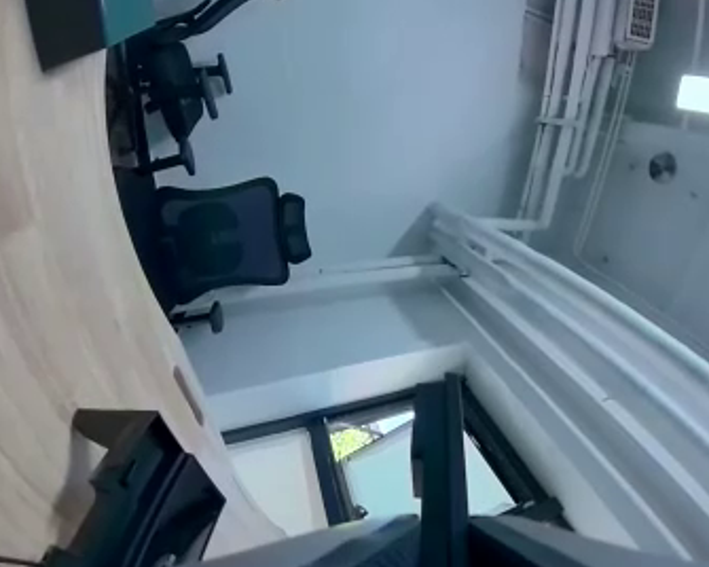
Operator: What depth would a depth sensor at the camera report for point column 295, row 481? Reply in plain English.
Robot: I'd estimate 1.29 m.
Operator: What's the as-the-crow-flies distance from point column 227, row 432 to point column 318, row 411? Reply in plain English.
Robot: roughly 0.47 m
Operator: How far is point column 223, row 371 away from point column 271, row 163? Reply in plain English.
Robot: Straight line: 1.28 m.
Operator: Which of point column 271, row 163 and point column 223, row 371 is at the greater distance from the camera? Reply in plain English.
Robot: Point column 271, row 163 is further away.
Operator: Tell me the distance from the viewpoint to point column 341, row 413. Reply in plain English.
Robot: Around 1.57 m.
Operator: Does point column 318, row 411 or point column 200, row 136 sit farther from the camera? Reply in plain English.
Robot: It's point column 200, row 136.
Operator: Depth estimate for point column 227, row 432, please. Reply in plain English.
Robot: Depth: 1.49 m.
